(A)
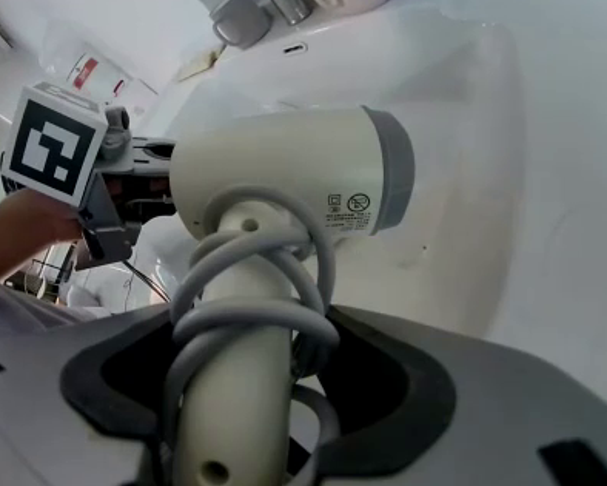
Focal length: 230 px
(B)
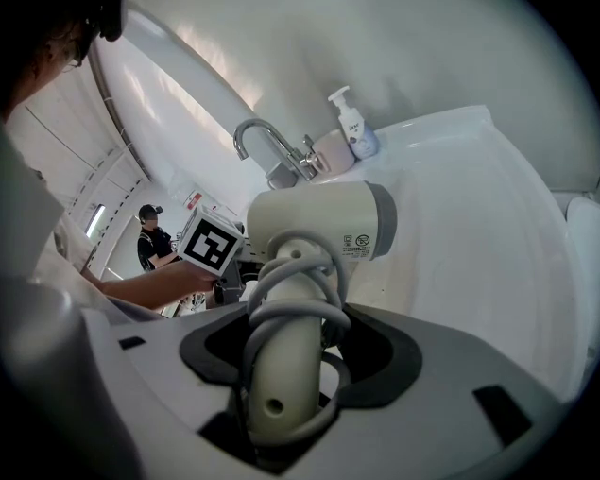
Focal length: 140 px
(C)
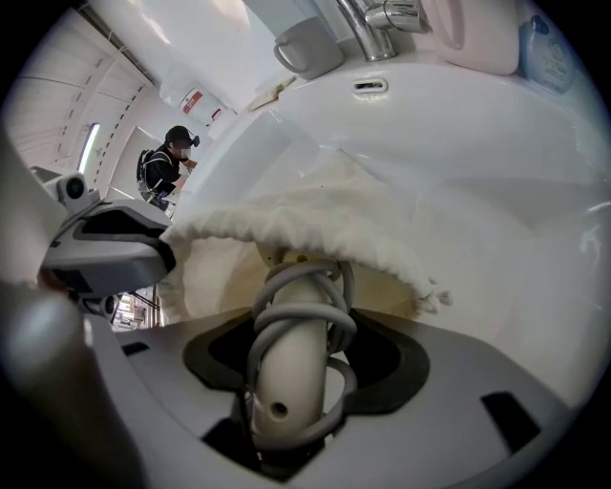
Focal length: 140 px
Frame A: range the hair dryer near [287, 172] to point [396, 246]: 20 cm
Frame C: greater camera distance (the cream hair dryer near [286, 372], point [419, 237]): point [419, 237]
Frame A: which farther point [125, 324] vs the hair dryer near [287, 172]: the hair dryer near [287, 172]
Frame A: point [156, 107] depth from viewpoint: 52 cm
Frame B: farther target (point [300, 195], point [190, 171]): point [190, 171]
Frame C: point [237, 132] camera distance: 33 cm
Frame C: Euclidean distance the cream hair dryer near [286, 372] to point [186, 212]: 42 cm
